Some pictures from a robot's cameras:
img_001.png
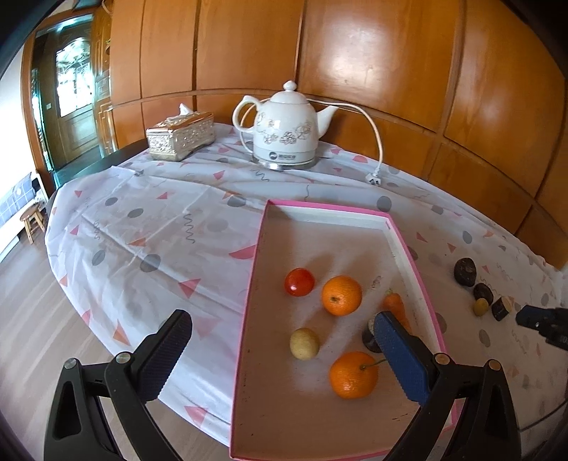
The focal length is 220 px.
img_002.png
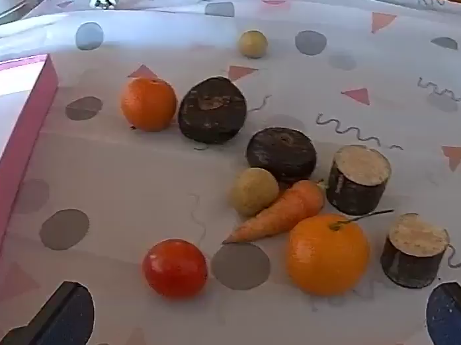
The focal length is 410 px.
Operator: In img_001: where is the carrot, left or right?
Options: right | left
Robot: right
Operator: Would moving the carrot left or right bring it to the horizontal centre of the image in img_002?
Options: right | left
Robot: left
